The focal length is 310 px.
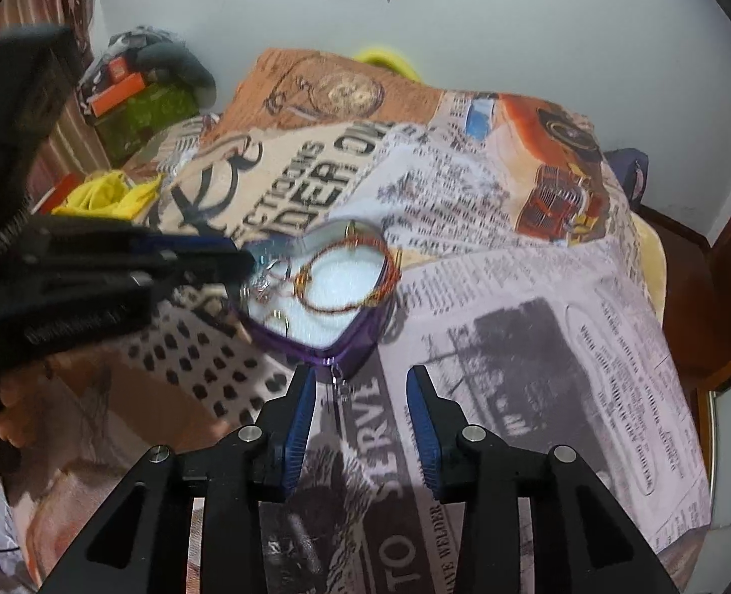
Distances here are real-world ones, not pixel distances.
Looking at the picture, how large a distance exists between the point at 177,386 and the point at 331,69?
0.577 meters

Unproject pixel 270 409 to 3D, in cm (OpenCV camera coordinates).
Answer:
(-3.0, 3.5, 8.9)

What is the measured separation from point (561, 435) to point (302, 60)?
0.677 metres

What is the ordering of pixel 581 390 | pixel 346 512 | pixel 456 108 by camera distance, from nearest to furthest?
pixel 346 512 < pixel 581 390 < pixel 456 108

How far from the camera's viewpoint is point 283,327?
0.154m

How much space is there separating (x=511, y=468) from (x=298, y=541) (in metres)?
0.101

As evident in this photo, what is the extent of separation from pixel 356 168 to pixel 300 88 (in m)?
0.325

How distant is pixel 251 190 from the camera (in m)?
0.264

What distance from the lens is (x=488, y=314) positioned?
176 millimetres

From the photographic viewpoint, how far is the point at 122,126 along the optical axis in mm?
996

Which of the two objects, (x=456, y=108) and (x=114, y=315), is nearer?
(x=114, y=315)

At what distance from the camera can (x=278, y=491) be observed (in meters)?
0.063

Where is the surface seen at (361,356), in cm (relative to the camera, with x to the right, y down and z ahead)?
(-0.2, 3.1, 16.0)

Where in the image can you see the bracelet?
(347, 278)

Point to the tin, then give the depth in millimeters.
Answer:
(352, 341), 146 millimeters

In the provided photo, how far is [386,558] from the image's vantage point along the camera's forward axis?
96mm

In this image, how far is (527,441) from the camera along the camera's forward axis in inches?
4.85

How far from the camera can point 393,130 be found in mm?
302

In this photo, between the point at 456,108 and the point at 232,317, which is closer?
the point at 232,317
